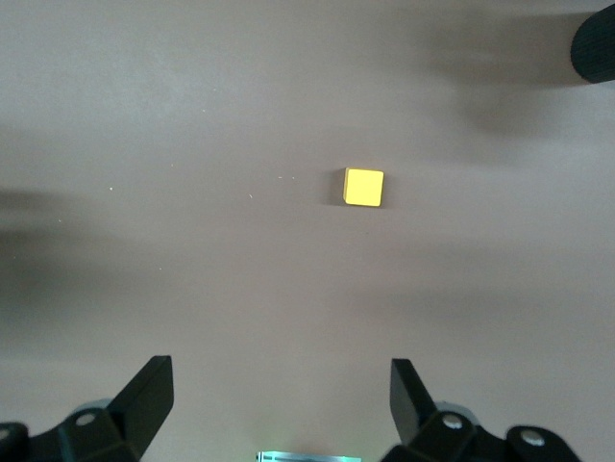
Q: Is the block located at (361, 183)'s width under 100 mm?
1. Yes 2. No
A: 1.
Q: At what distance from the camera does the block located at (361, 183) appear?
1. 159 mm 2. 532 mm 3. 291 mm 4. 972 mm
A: 2.
